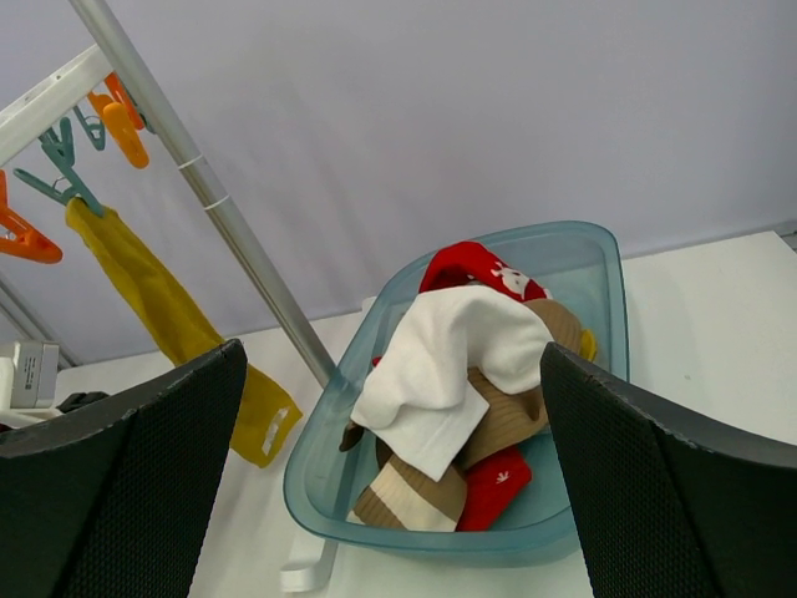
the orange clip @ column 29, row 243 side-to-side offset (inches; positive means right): -9.4
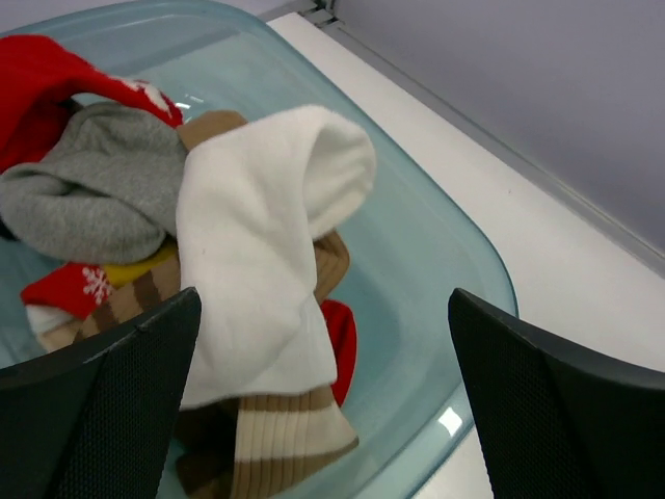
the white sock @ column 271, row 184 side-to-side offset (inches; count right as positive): -0.9
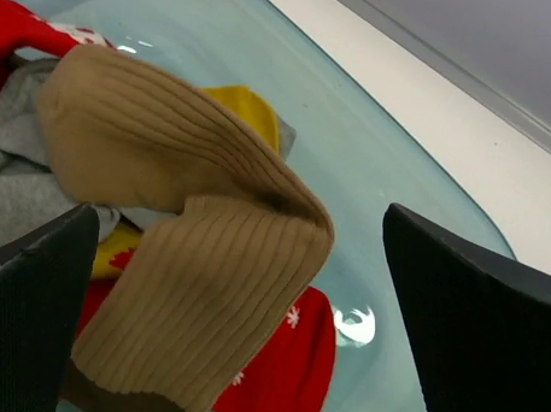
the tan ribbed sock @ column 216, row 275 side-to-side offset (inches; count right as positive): -0.5
